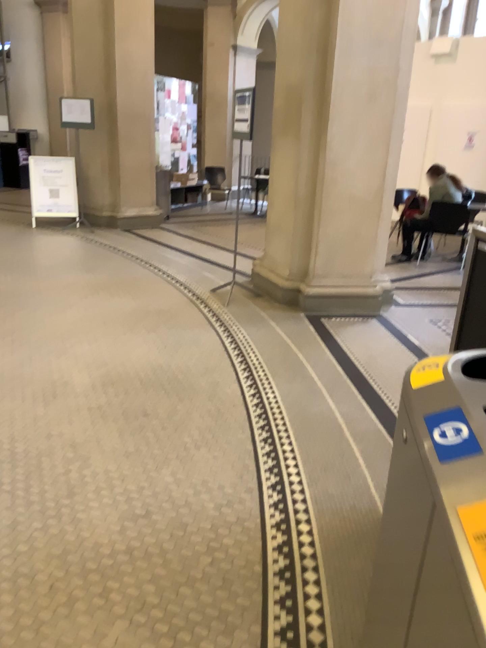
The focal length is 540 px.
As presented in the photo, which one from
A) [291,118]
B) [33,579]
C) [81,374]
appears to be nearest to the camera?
[33,579]

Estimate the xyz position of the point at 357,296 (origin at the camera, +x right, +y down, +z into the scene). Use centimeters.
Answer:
(101, -23, 480)

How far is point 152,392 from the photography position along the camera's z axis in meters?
3.18

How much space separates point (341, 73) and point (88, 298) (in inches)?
111

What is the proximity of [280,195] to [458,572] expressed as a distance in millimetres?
4467

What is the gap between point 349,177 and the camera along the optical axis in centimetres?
449

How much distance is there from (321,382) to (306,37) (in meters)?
2.85

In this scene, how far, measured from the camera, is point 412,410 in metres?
1.09

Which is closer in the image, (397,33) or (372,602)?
(372,602)

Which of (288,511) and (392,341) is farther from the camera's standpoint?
(392,341)

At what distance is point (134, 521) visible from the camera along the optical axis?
2131 millimetres

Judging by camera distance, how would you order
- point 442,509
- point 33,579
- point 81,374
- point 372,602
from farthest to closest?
point 81,374 > point 33,579 > point 372,602 > point 442,509

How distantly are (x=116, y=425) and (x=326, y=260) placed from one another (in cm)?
259

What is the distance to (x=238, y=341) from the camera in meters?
3.99

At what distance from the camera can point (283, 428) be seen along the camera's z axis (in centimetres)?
286

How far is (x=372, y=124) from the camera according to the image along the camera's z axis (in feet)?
14.3

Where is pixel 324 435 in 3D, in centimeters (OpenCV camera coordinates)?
(42, 59, 281)

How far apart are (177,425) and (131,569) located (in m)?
1.00

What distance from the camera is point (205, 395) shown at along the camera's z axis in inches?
125

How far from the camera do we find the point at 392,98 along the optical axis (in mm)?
4270

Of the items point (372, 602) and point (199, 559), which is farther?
point (199, 559)

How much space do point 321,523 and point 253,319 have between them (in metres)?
2.50

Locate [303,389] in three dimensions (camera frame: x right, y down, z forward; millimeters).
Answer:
(368, 417, 3301)
